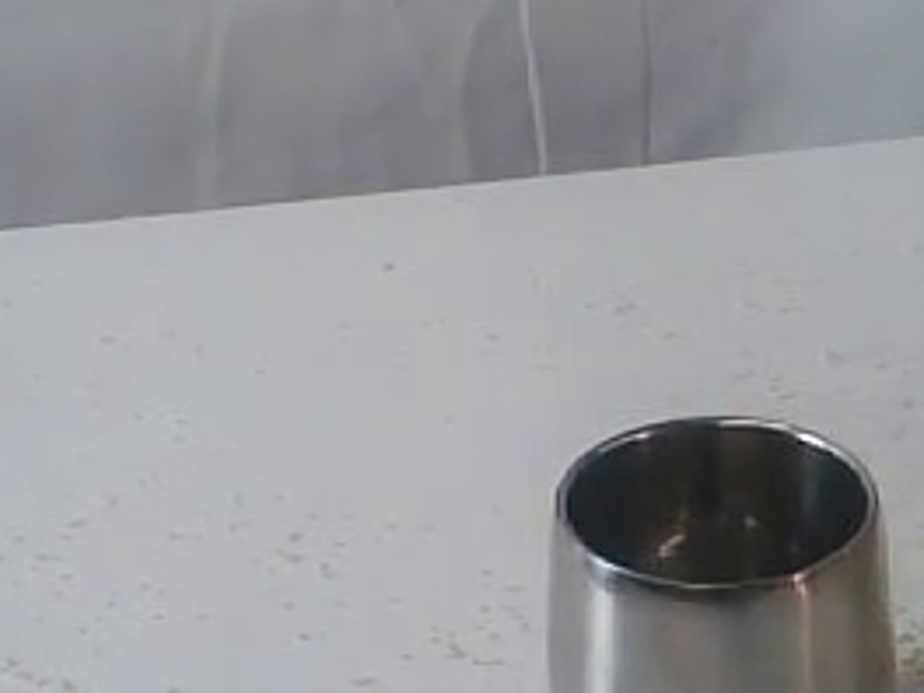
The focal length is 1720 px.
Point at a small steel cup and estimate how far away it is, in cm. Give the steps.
Pixel: (719, 617)
Edge pixels: (547, 635), (890, 635)
Size in the image = 890 − 547 = 343 px
True size ≈ 7.0 cm
Distance from the camera = focal length × true size / size in the image = 1720 × 7.0 / 343 = 35.1 cm
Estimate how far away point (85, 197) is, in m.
0.807
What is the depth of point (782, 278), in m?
0.621
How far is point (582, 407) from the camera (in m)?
0.545
